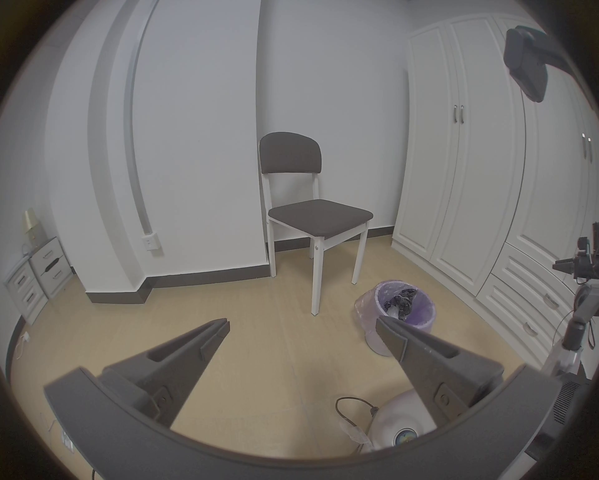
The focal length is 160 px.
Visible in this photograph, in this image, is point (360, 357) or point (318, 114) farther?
point (318, 114)

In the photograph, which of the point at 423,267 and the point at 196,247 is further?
the point at 423,267

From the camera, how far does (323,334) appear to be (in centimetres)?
63.4

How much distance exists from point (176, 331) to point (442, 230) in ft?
5.187

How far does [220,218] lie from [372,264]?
101.9cm

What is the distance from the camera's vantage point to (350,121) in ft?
3.121

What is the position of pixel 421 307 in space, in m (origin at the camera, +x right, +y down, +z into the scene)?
(0.456, 0.247, 0.489)

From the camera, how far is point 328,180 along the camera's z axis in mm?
1119

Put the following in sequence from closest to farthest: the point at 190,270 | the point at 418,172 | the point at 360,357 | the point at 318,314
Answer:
1. the point at 360,357
2. the point at 318,314
3. the point at 190,270
4. the point at 418,172

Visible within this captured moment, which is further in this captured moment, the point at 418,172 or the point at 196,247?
the point at 418,172

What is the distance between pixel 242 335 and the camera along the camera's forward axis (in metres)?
0.617

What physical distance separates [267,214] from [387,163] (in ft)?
3.635

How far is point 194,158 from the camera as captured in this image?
61.1 cm

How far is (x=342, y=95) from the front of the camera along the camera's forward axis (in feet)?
2.785

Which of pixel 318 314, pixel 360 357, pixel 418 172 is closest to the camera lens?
pixel 360 357

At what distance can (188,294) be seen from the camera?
0.798 m

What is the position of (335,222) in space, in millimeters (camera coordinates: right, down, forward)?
(138, -70, 592)

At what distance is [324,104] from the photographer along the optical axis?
0.861 metres

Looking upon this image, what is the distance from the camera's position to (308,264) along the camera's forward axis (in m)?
1.096

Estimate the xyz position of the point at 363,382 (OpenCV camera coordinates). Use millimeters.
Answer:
(231, 499, 436)

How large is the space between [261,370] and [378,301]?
49.9 centimetres

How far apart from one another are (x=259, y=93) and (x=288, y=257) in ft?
3.615

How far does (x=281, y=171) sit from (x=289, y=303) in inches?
25.97
